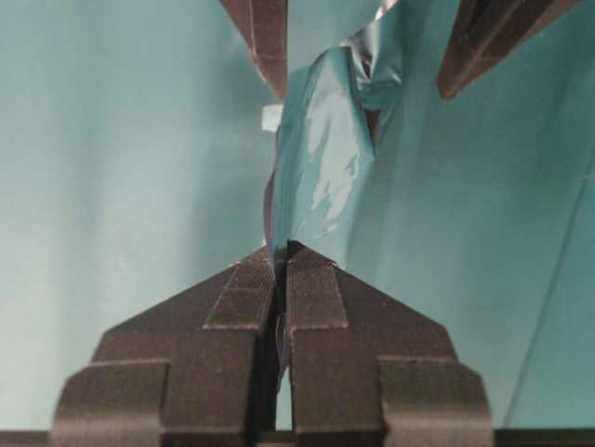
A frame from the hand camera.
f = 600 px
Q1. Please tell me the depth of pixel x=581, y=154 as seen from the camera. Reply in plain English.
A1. Pixel x=581, y=154 sits 27.9 centimetres from the camera.

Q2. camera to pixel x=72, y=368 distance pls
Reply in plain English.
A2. Relative to the camera, pixel x=72, y=368 sits at a depth of 32.2 centimetres.

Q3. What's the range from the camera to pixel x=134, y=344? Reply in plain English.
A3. Seen from the camera, pixel x=134, y=344 lies at a depth of 8.6 centimetres.

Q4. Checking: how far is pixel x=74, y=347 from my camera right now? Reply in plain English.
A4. The distance from the camera to pixel x=74, y=347 is 31.6 centimetres.

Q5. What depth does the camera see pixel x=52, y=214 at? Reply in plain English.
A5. The depth at pixel x=52, y=214 is 27.9 centimetres.

